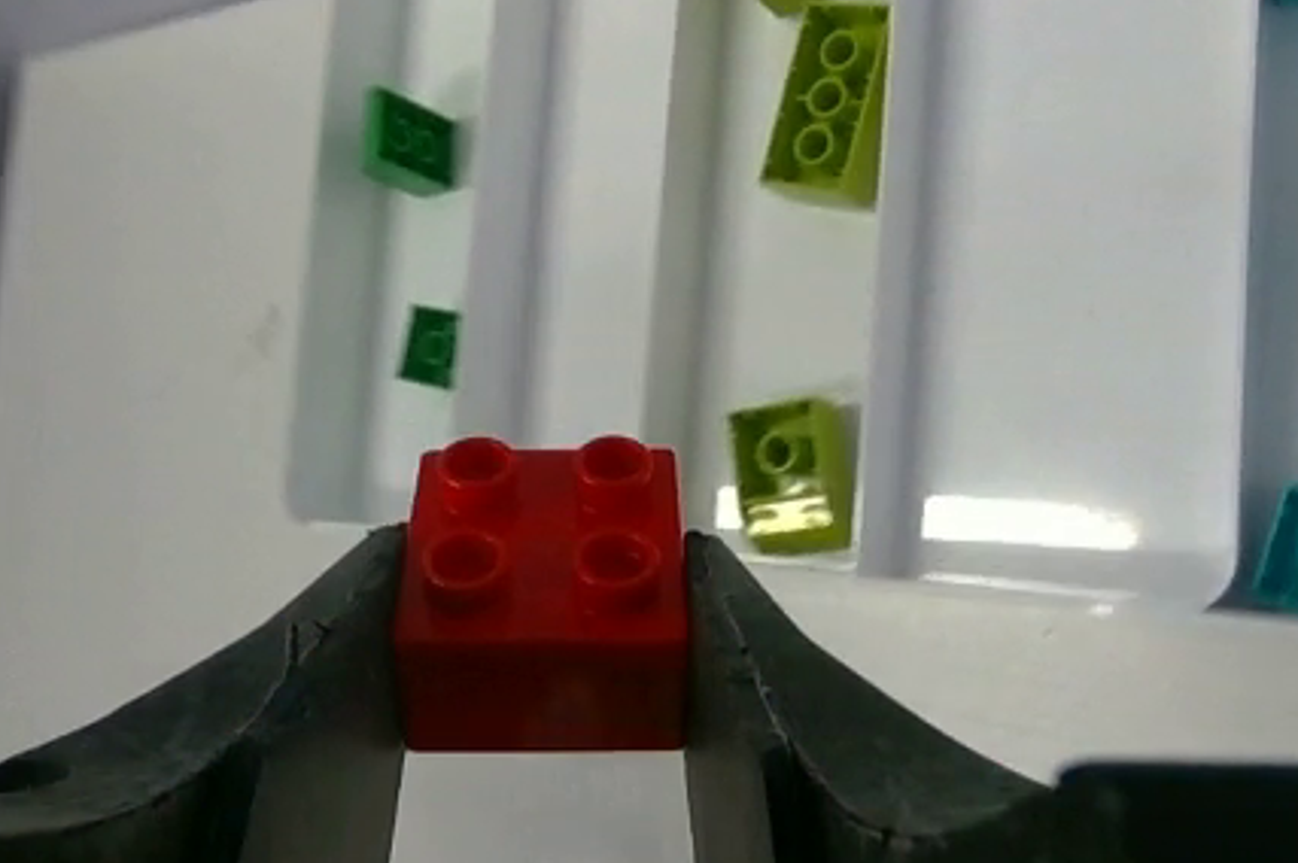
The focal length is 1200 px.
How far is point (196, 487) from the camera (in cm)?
58.8
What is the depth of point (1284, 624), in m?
0.29
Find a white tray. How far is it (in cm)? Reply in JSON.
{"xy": [1028, 326], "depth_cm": 36.9}
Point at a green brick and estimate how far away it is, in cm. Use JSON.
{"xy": [791, 451], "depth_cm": 38.5}
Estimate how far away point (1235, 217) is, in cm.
34.1
